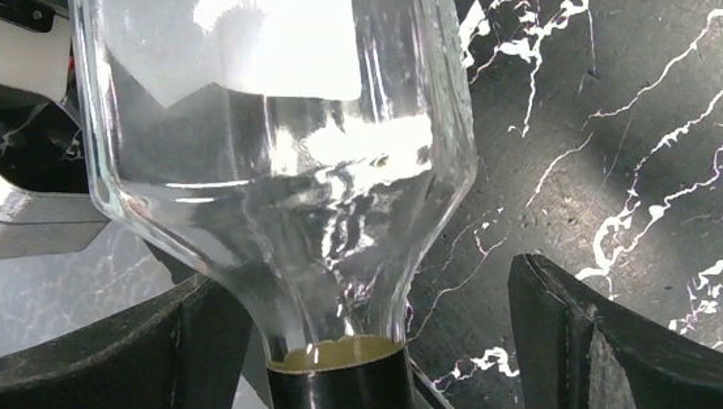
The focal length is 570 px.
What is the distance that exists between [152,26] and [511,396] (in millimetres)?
305

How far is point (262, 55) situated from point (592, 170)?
24.1cm

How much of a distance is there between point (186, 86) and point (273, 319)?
0.043m

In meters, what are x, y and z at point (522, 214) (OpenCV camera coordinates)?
(0.091, 0.006, 0.314)

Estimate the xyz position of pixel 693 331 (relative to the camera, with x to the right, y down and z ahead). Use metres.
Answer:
(0.169, 0.065, 0.273)

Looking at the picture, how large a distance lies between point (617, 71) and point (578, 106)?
26 millimetres

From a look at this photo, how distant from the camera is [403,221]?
0.101 m

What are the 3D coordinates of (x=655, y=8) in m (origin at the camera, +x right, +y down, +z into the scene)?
(0.143, -0.096, 0.262)

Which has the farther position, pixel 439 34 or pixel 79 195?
pixel 79 195

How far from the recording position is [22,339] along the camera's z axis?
64.1 centimetres

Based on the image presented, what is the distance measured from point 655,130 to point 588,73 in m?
0.044

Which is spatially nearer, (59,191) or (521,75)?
(59,191)

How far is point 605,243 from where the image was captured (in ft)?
0.954

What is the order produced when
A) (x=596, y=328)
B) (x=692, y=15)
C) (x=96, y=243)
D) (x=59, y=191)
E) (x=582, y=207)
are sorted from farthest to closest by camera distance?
(x=96, y=243)
(x=582, y=207)
(x=692, y=15)
(x=59, y=191)
(x=596, y=328)

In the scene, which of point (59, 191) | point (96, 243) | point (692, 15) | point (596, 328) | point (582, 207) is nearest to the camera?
point (596, 328)

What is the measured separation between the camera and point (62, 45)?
0.166m

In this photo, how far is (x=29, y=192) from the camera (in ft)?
0.431

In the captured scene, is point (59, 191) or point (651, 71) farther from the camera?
point (651, 71)

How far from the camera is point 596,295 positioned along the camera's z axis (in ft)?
0.344

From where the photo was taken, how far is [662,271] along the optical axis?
0.277m

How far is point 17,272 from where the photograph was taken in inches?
24.59

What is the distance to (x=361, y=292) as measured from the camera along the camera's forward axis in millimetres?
103

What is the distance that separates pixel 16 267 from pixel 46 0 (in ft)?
1.848
